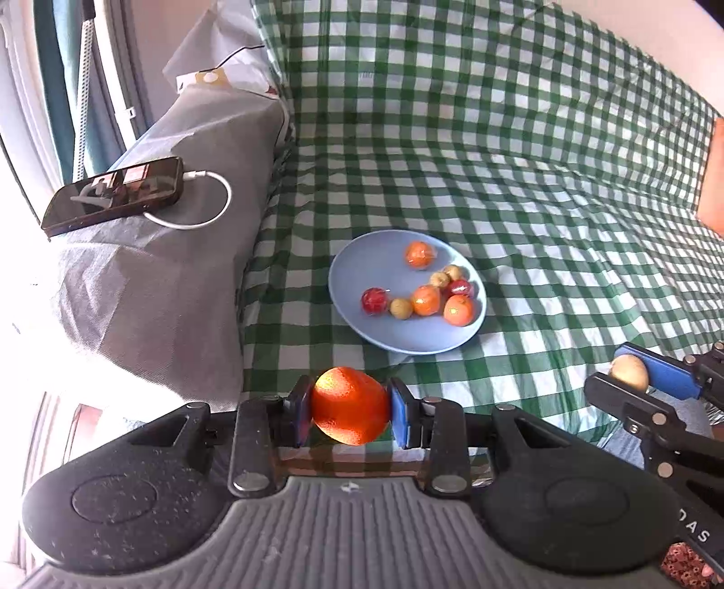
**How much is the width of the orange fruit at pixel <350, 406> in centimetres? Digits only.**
3.2

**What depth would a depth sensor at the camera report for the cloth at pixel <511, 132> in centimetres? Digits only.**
64.3

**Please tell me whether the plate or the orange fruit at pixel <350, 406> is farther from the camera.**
plate

